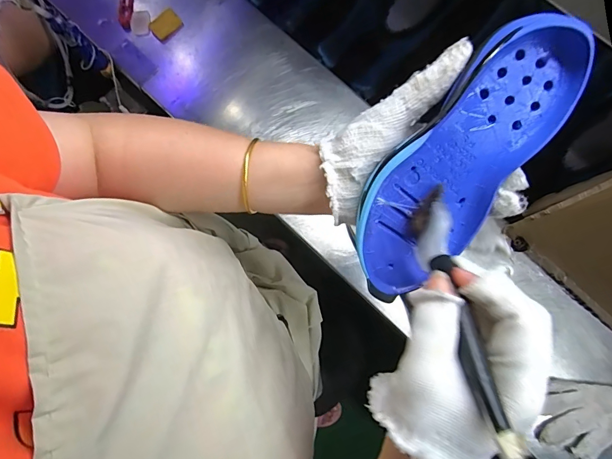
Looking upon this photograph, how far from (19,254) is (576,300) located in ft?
2.204

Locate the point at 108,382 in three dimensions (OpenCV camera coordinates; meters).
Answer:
(-0.084, 0.065, 0.164)

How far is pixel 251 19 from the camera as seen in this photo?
2.233 feet

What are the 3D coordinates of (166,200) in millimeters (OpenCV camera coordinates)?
(-114, -24, 314)

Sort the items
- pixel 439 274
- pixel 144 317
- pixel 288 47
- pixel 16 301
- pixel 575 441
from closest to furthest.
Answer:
pixel 16 301 → pixel 144 317 → pixel 439 274 → pixel 575 441 → pixel 288 47

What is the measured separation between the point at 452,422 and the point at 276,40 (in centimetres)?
64.7

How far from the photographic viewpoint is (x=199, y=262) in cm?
24.9

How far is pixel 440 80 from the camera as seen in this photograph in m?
0.248

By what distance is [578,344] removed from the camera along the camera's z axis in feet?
1.850

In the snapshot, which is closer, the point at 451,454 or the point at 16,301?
the point at 16,301

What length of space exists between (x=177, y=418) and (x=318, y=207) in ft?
0.583

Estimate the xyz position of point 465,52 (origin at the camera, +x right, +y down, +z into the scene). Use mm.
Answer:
(100, -111, 242)

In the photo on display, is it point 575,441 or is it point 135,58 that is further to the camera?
point 135,58

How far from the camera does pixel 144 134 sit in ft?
0.967

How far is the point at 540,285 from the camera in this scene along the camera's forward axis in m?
0.586

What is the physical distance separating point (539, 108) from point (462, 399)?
189mm

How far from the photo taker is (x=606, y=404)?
52.6cm

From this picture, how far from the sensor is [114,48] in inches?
26.37

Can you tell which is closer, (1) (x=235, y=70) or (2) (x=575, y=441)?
(2) (x=575, y=441)

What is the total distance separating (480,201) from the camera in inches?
10.63

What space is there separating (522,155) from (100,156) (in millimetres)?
299

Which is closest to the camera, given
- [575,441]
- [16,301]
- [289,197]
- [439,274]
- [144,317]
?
[16,301]

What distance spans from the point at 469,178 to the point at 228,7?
0.610 meters
